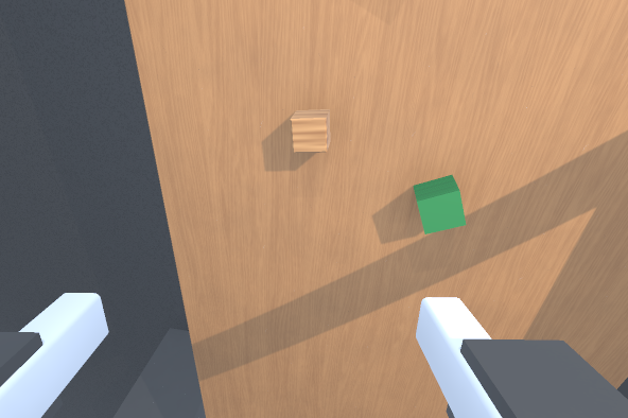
<question>Tell me the sideways offset of the block @ (439, 204) relative to the end effector. Tell me briefly.</question>
<answer>Probably 14.5 centimetres right.</answer>
<question>Say whether the arm needs to shift left or right to align with the block @ (311, 131). Tell me briefly.</question>
<answer>Pretty sure it's right.</answer>
<question>I need the distance between the fingertips and the spot at pixel (220, 306). Tell me briefly.</question>
<answer>The fingertips are 43.7 centimetres from the spot at pixel (220, 306).</answer>
<question>In order to align with the spot at pixel (354, 315), should the arm translate left or right? Tell me briefly.</question>
<answer>Right, as far as I can tell.</answer>
<question>Looking at the image, how far left or right of the fingertips is the spot at pixel (574, 292)? Tell me briefly.</question>
<answer>That's 32.4 centimetres right.</answer>
